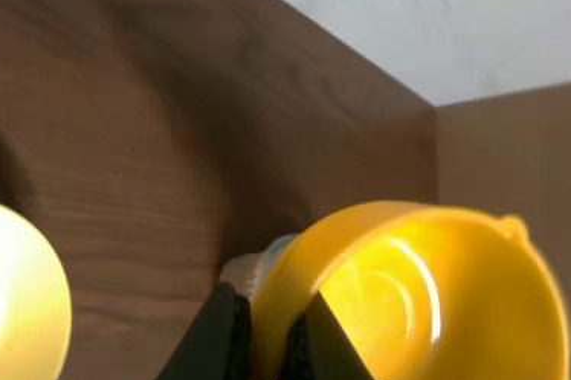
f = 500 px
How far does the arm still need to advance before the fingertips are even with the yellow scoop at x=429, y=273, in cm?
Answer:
~3.2 cm
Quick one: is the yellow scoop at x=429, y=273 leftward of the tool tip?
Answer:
no
